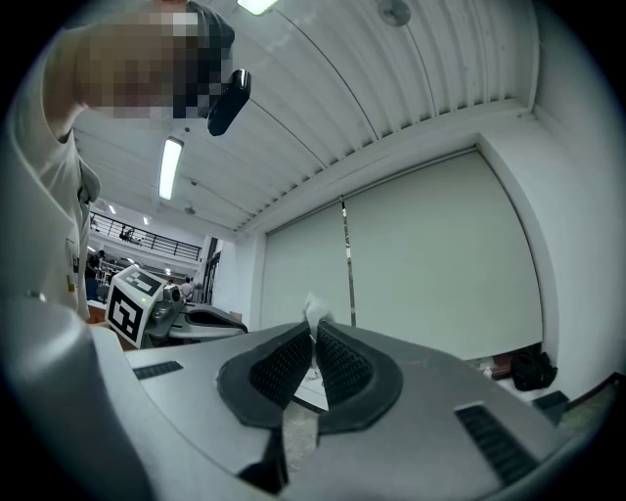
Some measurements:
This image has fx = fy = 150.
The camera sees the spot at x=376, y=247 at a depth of 1.50 metres.
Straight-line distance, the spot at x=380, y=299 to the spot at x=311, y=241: 1.20 metres.
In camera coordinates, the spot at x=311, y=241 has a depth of 2.11 metres.
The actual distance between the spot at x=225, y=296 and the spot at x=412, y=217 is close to 3.93 metres.
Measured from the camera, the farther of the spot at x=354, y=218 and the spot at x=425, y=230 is the spot at x=354, y=218.
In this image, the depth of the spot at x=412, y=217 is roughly 1.32 metres.
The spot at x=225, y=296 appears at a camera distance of 3.16 metres.
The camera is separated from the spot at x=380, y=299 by 1.32 metres.
